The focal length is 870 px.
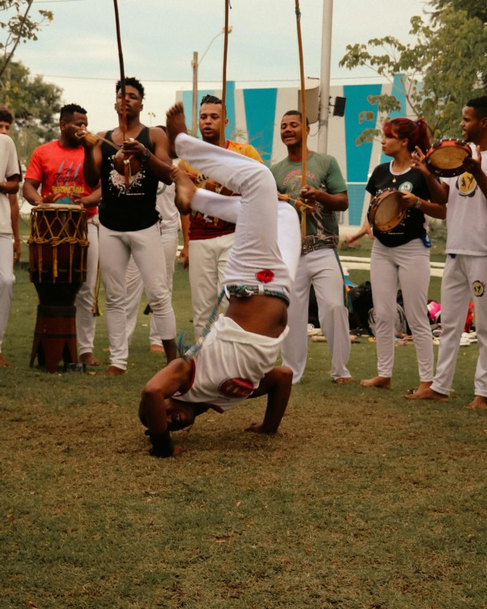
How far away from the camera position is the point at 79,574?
334 cm

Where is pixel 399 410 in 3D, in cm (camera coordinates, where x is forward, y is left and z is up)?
(653, -117, -80)

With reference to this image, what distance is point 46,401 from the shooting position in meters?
6.37

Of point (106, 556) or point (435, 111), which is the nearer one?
point (106, 556)

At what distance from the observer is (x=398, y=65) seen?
19078mm

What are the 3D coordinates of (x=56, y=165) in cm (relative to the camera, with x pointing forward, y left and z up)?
(795, 171, 127)

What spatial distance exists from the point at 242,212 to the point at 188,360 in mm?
907

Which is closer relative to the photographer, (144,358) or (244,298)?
(244,298)

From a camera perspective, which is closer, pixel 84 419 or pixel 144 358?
pixel 84 419

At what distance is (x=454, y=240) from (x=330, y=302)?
127 cm

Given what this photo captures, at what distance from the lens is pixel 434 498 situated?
4352 mm

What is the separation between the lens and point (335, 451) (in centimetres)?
523

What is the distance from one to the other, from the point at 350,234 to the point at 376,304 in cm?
2725

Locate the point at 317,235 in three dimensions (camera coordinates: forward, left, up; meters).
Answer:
(7.42, -0.63, 0.59)

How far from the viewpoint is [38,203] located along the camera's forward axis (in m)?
7.88

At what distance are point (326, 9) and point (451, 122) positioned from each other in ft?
14.0

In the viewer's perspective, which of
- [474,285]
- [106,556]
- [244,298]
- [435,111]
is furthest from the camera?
[435,111]

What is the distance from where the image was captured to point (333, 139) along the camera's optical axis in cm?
3494

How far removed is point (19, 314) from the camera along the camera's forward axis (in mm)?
12016

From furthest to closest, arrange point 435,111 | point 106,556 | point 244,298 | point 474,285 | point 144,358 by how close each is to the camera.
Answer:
point 435,111
point 144,358
point 474,285
point 244,298
point 106,556

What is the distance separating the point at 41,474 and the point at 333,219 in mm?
3869

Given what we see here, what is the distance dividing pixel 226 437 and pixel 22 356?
3624 mm

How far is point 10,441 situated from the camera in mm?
5203
